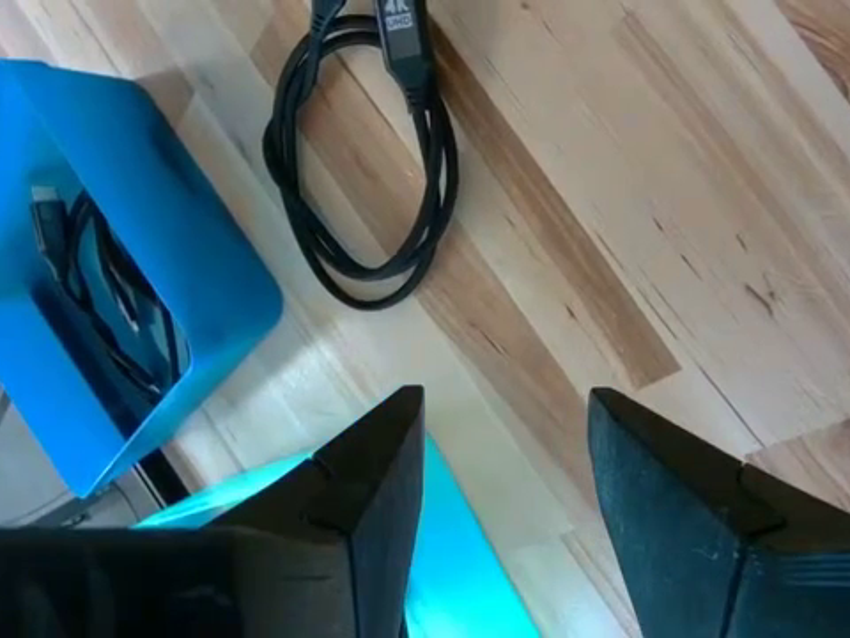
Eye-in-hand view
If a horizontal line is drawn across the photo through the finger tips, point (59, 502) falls below it.
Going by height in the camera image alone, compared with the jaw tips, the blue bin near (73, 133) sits higher.
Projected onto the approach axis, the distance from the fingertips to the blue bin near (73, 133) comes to 0.196 m.
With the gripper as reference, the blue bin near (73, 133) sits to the left.
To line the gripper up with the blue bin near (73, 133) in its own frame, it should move 0.199 m left and 0.048 m up.
